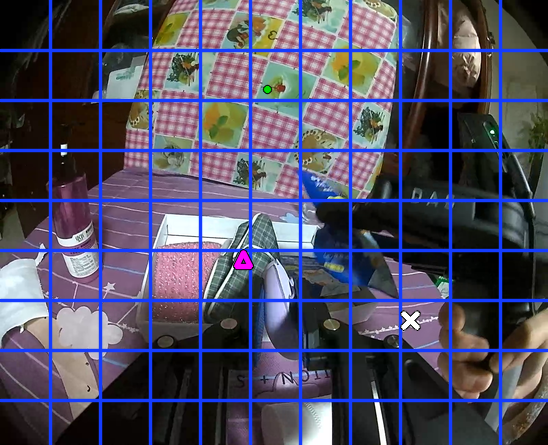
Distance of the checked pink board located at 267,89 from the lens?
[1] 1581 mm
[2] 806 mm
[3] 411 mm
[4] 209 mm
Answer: 3
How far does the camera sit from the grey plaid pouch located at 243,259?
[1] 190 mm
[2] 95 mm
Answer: 1
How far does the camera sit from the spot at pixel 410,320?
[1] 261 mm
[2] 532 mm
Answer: 1
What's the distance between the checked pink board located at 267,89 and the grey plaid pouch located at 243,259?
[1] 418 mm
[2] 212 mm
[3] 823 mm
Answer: 1
